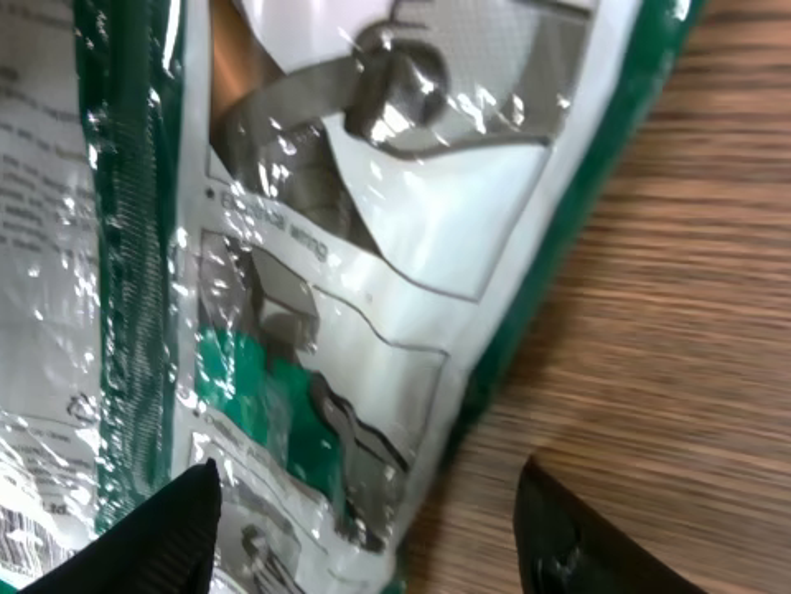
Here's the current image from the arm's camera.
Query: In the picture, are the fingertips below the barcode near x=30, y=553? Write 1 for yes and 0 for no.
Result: 0.
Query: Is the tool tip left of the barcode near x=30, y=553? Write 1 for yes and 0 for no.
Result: 0
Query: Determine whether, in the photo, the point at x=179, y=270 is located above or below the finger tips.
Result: Above.
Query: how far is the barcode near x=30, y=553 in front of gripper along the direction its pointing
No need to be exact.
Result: 3 cm.
